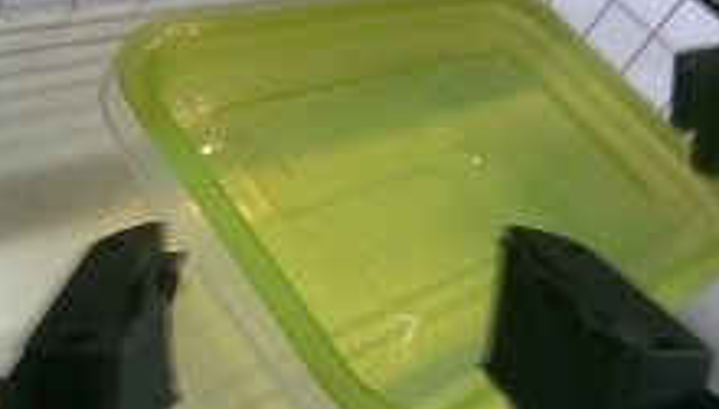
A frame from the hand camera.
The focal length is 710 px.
1. how far away is the spot at pixel (14, 171) from the camera in this shot
I need it in cm.
17.9 cm
2. Tell me by how much the spot at pixel (93, 24) is farther from the camera than the spot at pixel (200, 96). I need it in cm.
5.4 cm
3. Who's closer to the camera, the spot at pixel (511, 152) or the spot at pixel (586, 348)?
The spot at pixel (586, 348)
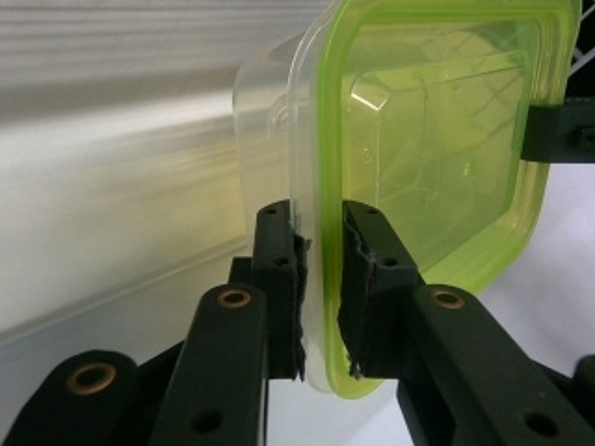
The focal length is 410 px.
4. how far away is the spot at pixel (489, 60) from the camera in this shot
I need it in cm.
17.2 cm
5. Tell me by how much the spot at pixel (183, 56) is farther from the camera than the spot at pixel (296, 134). I need it in cm.
11.7 cm
6. Who's closer to the camera, the spot at pixel (419, 320) or the spot at pixel (229, 205)?
The spot at pixel (419, 320)
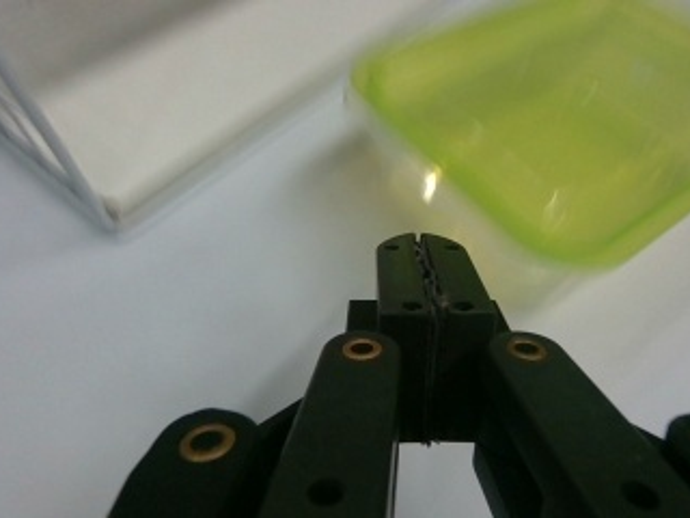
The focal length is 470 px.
7. how far away is the spot at pixel (128, 434) from the camera in this shot
I need it in cm.
14.4 cm
8. Tell me by how much the spot at pixel (378, 48) is farther from the camera than the spot at pixel (39, 288). I need it in cm.
6.4 cm
9. Who's closer to the camera, the spot at pixel (192, 391) or the spot at pixel (106, 134)?
The spot at pixel (192, 391)
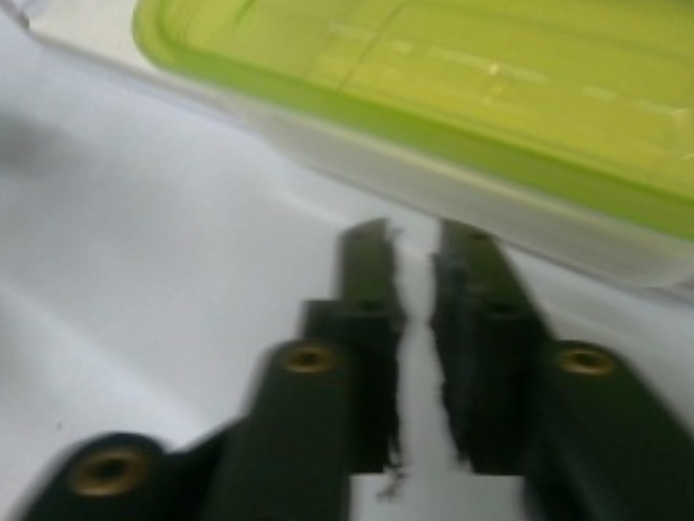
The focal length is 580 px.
10. how far away is the spot at pixel (386, 35) from the camera in this shot
I need it in cm.
18.6 cm
11. Tell me by how much the spot at pixel (139, 216) is farther from the camera than the spot at pixel (546, 421). I need it in cm.
12.7 cm
12. Who's closer to the camera, the spot at pixel (110, 142) or the spot at pixel (285, 134)?
The spot at pixel (285, 134)
